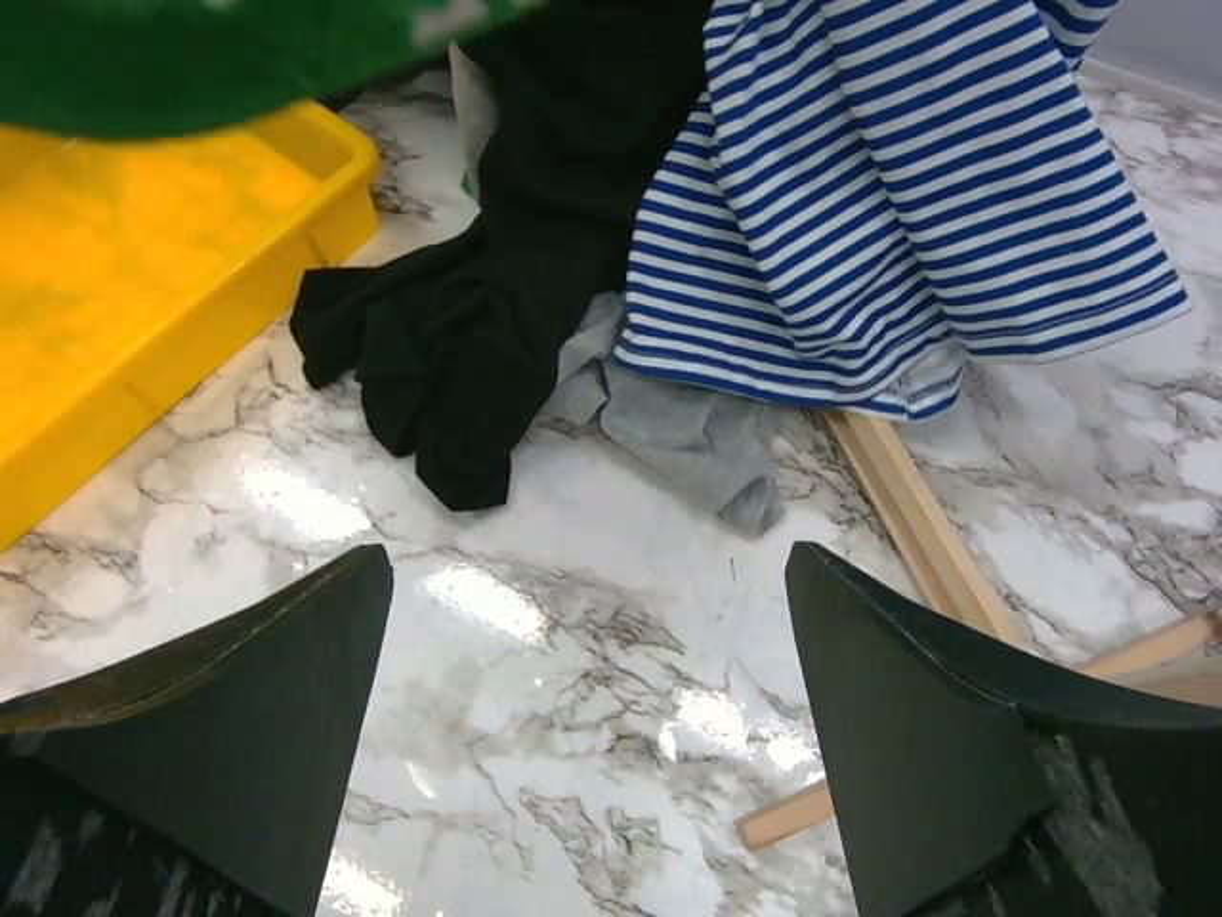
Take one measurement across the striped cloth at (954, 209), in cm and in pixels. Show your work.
Actual size ≈ 20.5 cm
Edge pixels: (640, 209), (1138, 209)
Size in the image = 1138 - 640 = 498 px
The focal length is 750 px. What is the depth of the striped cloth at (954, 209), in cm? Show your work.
Distance from the camera = focal length · actual size / size in the image = 750 · 20.5 / 498 = 30.9 cm
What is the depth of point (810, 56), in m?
0.298
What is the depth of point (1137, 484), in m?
0.402
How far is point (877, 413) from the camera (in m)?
0.369
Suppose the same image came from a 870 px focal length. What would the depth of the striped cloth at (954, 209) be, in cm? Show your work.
Distance from the camera = focal length · actual size / size in the image = 870 · 20.5 / 498 = 35.8 cm
